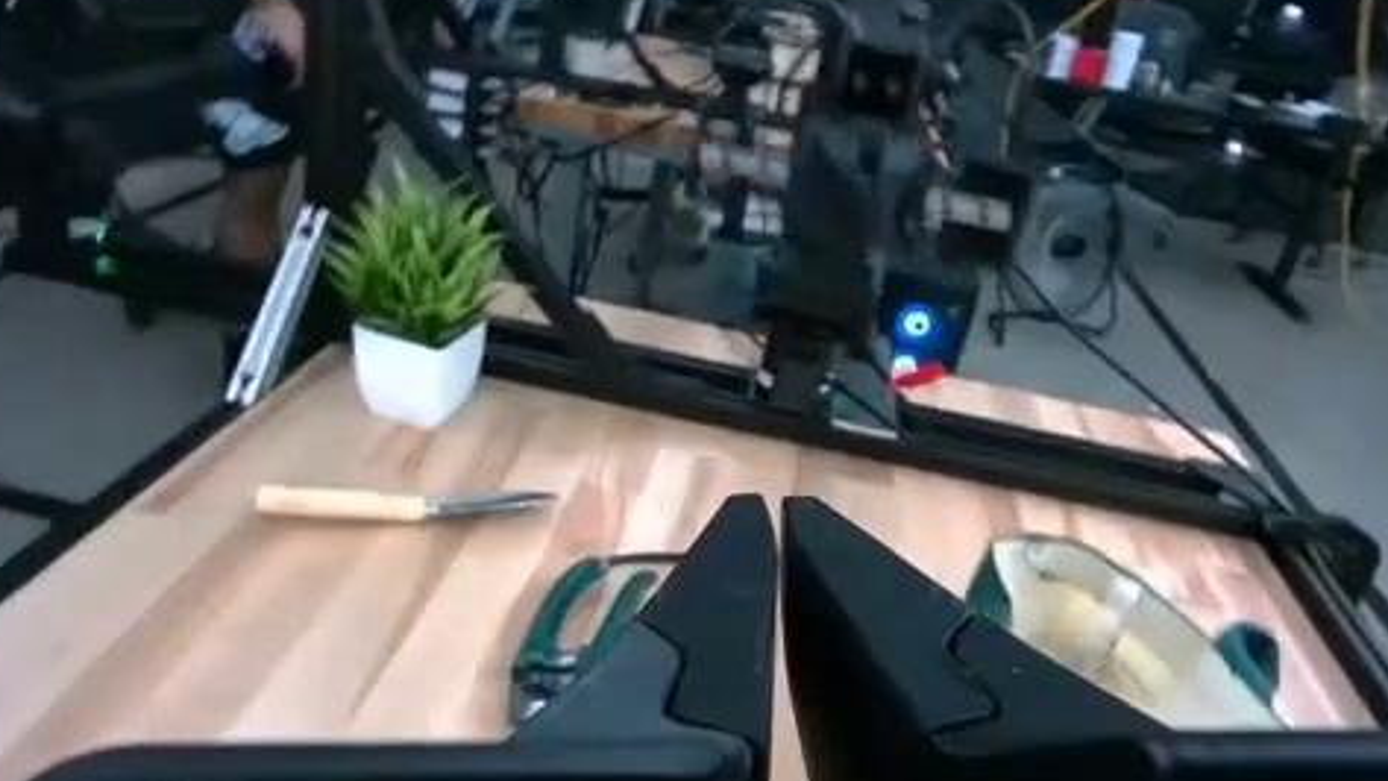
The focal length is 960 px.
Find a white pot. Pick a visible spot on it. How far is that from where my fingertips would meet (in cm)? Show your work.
Where the fingertips would meet: at (794, 548), depth ~ 10.9 cm
White pot: at (418, 380), depth ~ 63.0 cm
Forward = object depth - fingertip depth = 63.0 - 10.9 = 52.1 cm
Right of the fingertips ~ -19.8 cm
Down from the fingertips ~ -2.2 cm
Distance = sqrt(forward**2 + right**2 + down**2) = sqrt(52.1**2 + (-19.8)**2 + (-2.2)**2) = 55.8 cm
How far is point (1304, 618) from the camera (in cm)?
62.4
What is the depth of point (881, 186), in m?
0.498
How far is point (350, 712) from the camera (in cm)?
43.1
